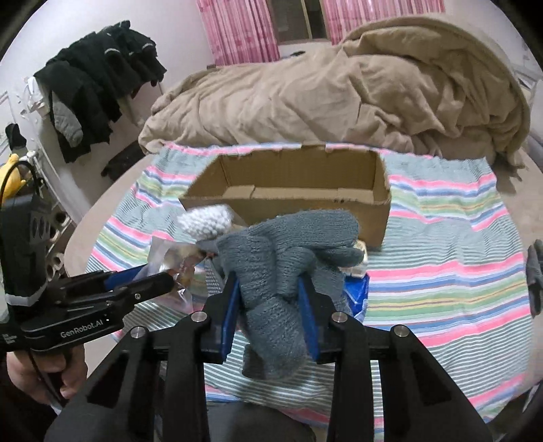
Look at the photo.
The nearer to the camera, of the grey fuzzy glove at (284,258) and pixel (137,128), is the grey fuzzy glove at (284,258).
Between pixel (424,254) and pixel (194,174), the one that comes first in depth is pixel (424,254).
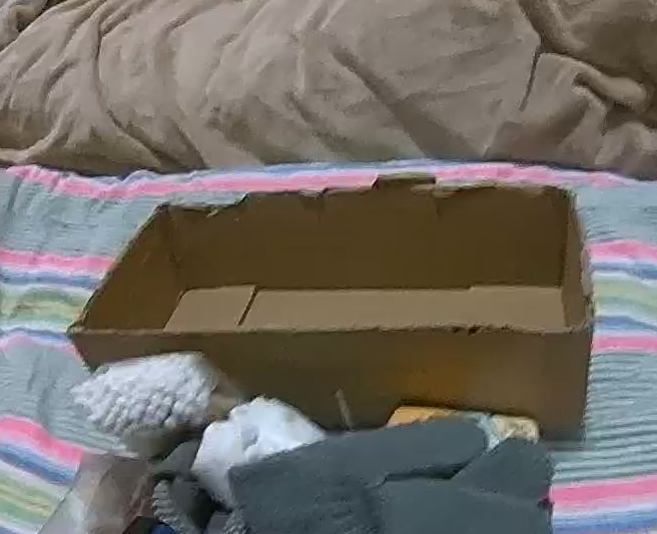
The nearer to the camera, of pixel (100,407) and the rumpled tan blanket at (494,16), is pixel (100,407).
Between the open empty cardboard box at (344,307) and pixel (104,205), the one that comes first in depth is the open empty cardboard box at (344,307).
